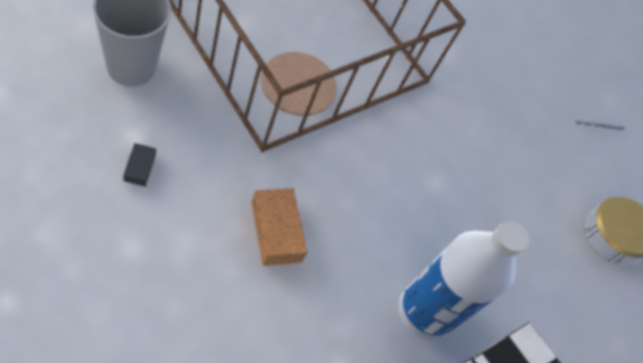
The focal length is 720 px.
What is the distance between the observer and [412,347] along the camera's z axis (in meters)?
0.844

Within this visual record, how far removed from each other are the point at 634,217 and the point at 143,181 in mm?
617

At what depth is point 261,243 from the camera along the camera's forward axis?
84.3 centimetres

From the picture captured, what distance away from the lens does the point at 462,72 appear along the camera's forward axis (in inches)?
41.88

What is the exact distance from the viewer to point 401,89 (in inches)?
39.79

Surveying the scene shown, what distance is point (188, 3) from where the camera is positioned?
1.008 m

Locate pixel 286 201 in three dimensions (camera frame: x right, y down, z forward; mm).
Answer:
(-41, 24, 859)

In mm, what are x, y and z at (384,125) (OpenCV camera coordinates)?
(83, -75, 986)

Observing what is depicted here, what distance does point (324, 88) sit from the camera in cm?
98.7

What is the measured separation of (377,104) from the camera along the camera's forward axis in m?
0.996

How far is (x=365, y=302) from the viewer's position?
856 millimetres

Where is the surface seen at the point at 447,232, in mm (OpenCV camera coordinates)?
(157, 63, 930)

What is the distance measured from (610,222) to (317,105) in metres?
0.395

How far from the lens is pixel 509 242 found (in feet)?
2.241
